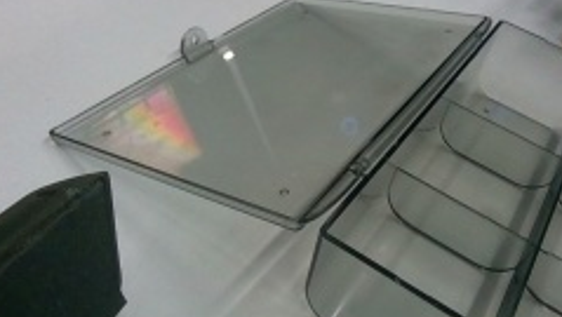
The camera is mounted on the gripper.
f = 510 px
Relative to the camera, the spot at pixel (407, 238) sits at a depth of 20.5 centimeters.
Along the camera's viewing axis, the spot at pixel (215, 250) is 19.0 centimeters out.
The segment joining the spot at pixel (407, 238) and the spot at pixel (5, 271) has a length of 16.6 centimeters.
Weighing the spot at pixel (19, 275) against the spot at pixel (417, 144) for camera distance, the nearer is the spot at pixel (19, 275).
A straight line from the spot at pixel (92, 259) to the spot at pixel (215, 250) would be 11.1 centimeters long.
